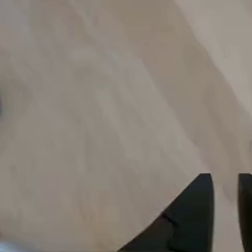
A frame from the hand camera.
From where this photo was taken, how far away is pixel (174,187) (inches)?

9.1 inches

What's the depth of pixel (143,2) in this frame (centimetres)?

25.9 centimetres

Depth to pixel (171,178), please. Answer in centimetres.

23.2 centimetres

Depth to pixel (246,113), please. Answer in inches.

9.3 inches

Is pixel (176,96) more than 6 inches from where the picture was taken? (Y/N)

Y

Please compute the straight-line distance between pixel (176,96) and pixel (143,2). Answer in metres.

0.079 metres

